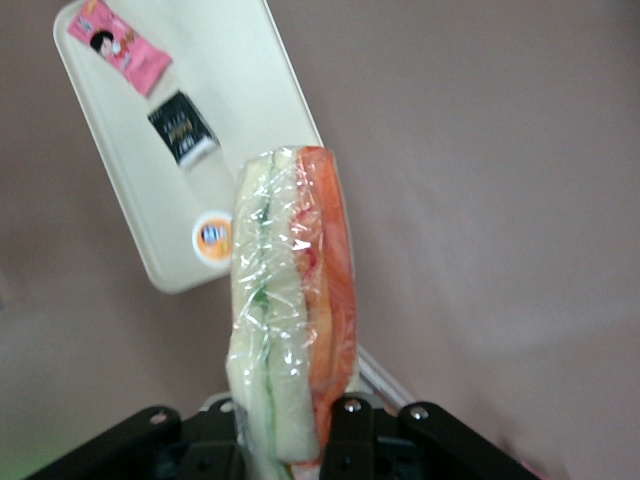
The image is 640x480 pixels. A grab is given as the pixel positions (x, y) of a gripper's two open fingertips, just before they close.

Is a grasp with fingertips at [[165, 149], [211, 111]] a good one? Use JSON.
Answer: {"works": true}

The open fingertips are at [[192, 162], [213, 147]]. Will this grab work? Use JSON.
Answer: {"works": false, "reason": "too_narrow"}

